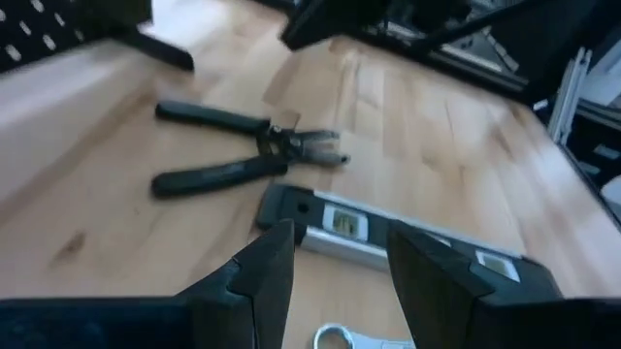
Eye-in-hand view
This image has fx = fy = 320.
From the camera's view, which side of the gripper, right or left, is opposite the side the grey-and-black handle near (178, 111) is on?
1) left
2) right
2
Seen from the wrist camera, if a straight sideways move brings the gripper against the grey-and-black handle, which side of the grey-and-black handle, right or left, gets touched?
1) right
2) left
1
